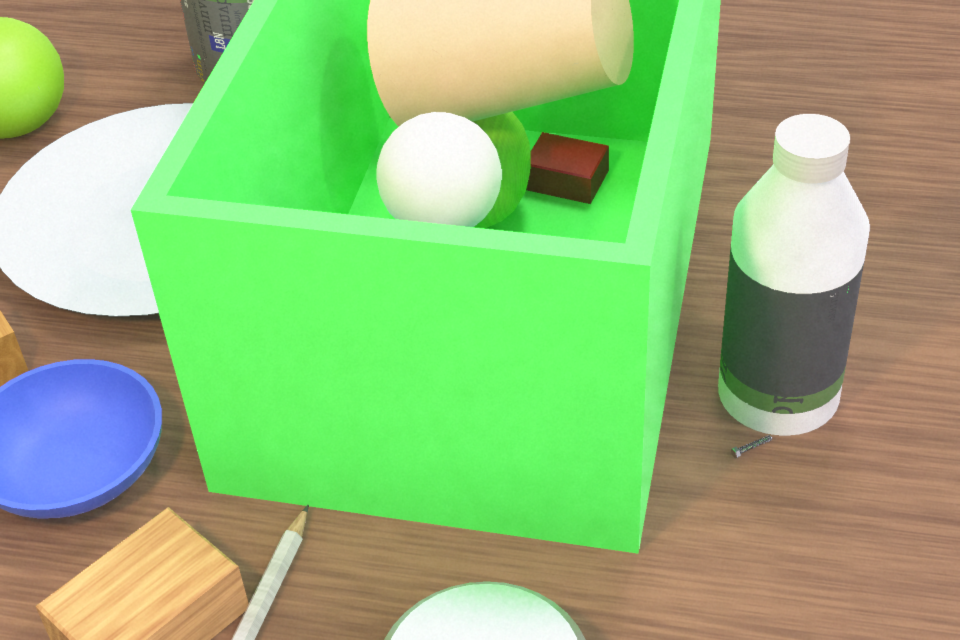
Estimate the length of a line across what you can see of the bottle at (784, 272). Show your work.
Actual span: about 5.6 cm
Edges: (729, 263), (859, 285)
Span in pixels = sqrt((859 - 729)^2 + (285 - 263)^2) = 132 px
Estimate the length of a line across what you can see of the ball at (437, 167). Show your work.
Actual span: about 5.5 cm
Edges: (378, 161), (500, 174)
Span in pixels = sqrt((500 - 378)^2 + (174 - 161)^2) = 123 px
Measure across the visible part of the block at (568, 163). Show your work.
Actual span: about 3.5 cm
Edges: (561, 197), (574, 138)
Span in pixels = sqrt((574 - 561)^2 + (197 - 138)^2) = 60 px
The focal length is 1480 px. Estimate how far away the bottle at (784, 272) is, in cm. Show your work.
Depth = focal length * actual span / span in pixels = 1480 * 5.6 / 132 = 62.8 cm
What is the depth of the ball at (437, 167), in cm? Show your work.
Depth = focal length * actual span / span in pixels = 1480 * 5.5 / 123 = 66.2 cm
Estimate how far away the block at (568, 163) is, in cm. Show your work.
Depth = focal length * actual span / span in pixels = 1480 * 3.5 / 60 = 86.3 cm
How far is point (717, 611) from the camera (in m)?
0.625
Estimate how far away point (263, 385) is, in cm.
62.4
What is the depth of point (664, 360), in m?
0.673
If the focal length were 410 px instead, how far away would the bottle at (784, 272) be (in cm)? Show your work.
Depth = focal length * actual span / span in pixels = 410 * 5.6 / 132 = 17.4 cm
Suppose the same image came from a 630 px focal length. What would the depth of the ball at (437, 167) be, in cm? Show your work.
Depth = focal length * actual span / span in pixels = 630 * 5.5 / 123 = 28.2 cm
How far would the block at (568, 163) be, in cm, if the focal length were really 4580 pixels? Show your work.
Depth = focal length * actual span / span in pixels = 4580 * 3.5 / 60 = 267.2 cm
